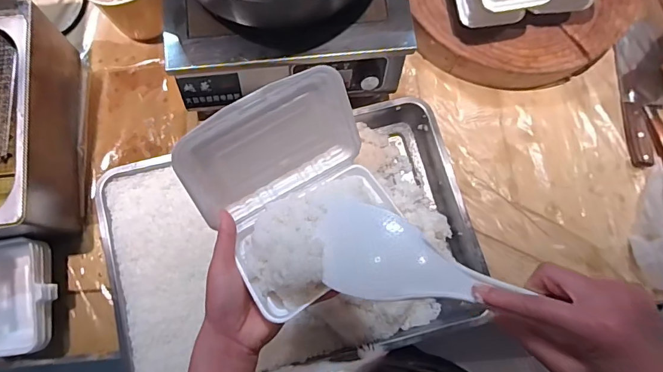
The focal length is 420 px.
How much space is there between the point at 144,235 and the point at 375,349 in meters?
0.409

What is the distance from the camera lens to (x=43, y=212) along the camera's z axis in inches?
22.88

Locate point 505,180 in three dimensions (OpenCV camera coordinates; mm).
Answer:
(303, -9, 780)

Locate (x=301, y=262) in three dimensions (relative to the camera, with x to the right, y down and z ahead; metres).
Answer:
(-0.030, 0.071, 0.390)

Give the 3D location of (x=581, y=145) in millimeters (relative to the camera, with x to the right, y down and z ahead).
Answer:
(447, -73, 814)

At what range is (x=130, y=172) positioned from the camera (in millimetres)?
676

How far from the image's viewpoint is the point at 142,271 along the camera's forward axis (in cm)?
65.4

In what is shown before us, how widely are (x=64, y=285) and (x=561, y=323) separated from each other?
2.307 ft

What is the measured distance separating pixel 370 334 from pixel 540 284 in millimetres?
353

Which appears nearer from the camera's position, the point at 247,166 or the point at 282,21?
the point at 247,166

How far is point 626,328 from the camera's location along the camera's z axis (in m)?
0.317

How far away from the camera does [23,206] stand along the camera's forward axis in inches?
21.13

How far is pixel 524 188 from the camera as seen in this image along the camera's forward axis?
0.782 m

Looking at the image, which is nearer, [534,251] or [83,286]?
[83,286]

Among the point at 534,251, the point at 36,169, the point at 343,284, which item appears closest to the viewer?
the point at 343,284

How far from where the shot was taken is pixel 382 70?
2.281 feet

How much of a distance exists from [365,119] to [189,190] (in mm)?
443

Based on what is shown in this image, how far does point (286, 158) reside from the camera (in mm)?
450

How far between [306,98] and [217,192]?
132mm

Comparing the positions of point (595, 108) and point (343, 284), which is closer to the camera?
point (343, 284)

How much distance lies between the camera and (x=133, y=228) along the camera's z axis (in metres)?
0.664

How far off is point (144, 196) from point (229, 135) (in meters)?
0.359

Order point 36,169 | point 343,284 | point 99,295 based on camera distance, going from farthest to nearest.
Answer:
point 99,295 > point 36,169 > point 343,284
